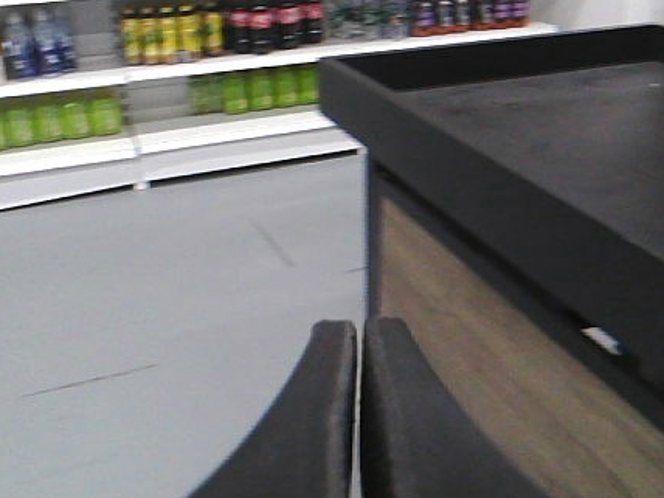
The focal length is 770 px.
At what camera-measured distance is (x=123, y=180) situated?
279.7cm

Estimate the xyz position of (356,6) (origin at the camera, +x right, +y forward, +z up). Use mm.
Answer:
(97, 3101, 1000)

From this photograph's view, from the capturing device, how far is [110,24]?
9.608ft

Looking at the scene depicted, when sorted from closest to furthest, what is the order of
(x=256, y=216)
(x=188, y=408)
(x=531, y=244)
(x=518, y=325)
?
(x=531, y=244)
(x=518, y=325)
(x=188, y=408)
(x=256, y=216)

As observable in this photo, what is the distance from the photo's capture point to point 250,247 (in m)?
2.350

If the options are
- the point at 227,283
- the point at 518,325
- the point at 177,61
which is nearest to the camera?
the point at 518,325

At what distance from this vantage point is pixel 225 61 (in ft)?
9.295

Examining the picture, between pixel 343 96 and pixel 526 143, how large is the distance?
0.299 m

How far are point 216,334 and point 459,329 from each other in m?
0.947

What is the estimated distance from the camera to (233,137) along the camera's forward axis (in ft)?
9.427

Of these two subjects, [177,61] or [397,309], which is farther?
[177,61]

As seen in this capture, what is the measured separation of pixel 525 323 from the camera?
0.922m

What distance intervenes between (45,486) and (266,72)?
6.380 feet

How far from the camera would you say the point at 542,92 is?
128.5 centimetres

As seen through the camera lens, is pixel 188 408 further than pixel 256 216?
No

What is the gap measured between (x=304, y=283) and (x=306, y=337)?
0.277 m

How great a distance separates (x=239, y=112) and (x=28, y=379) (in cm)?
156.2

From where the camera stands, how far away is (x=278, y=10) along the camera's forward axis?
113.90 inches

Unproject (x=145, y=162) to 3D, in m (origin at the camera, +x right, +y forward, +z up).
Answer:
(-0.679, 2.793, 0.316)

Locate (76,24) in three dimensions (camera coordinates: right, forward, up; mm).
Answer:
(-966, 2886, 853)

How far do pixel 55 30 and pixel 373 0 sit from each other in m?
1.222

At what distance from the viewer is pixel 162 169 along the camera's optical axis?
2826 mm

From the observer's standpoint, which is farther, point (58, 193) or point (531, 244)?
point (58, 193)
